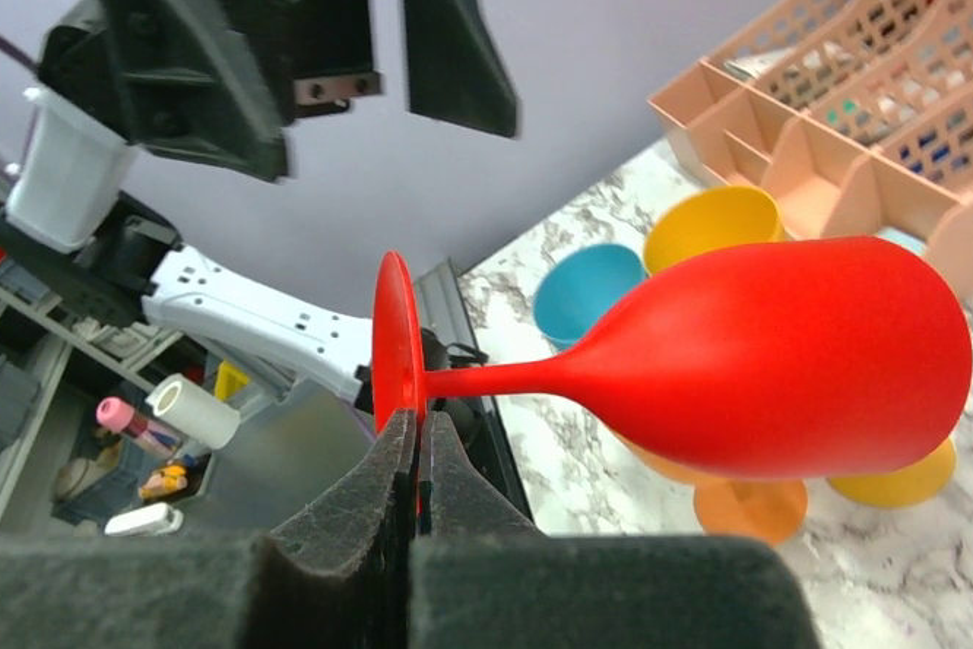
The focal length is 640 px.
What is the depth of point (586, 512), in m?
0.516
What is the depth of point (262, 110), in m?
0.169
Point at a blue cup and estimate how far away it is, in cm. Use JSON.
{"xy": [598, 272], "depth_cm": 45.6}
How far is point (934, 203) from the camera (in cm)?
41.3
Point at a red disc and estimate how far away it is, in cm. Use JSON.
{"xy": [396, 322], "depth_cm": 17.3}
